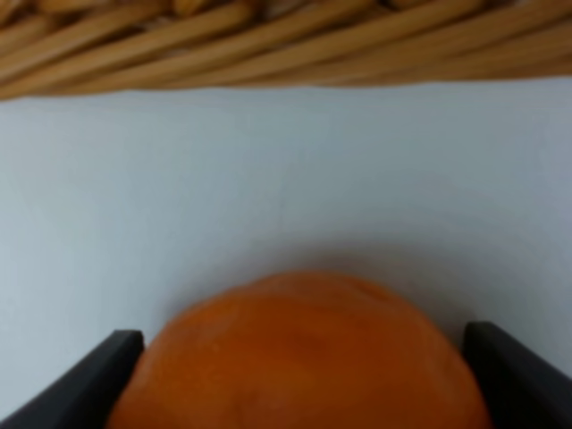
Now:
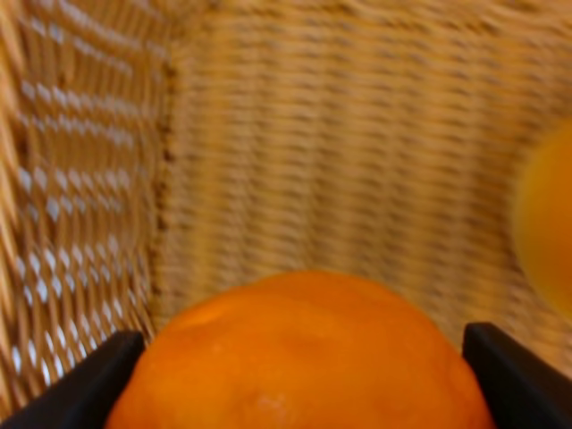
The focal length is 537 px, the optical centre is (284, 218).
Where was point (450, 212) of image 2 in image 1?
out of view
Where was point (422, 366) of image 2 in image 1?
moved
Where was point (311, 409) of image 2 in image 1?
moved
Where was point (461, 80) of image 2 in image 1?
out of view
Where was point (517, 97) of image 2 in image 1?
out of view
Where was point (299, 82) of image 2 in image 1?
out of view
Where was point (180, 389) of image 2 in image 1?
moved
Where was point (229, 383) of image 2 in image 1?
moved
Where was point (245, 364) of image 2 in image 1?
moved
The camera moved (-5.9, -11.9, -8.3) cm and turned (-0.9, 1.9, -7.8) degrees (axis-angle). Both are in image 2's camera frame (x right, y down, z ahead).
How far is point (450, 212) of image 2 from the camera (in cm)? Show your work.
In image 1: out of view, so can't triangulate
Depth: about 18.5 cm
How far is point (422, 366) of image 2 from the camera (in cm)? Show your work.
In image 1: it moved, so can't triangulate
Depth: about 8.8 cm
